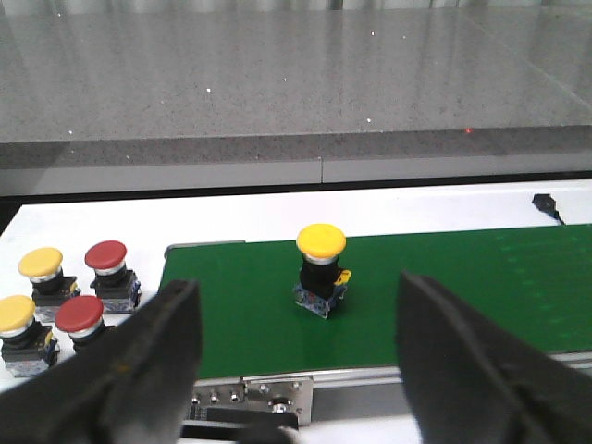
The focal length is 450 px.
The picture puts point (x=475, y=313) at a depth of nine centimetres.
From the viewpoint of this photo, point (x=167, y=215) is sixty centimetres away.
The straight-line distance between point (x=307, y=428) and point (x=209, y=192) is thirty-six centimetres.
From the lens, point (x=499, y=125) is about sixty centimetres away.
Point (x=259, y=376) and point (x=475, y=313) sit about twenty-seven centimetres from each other.
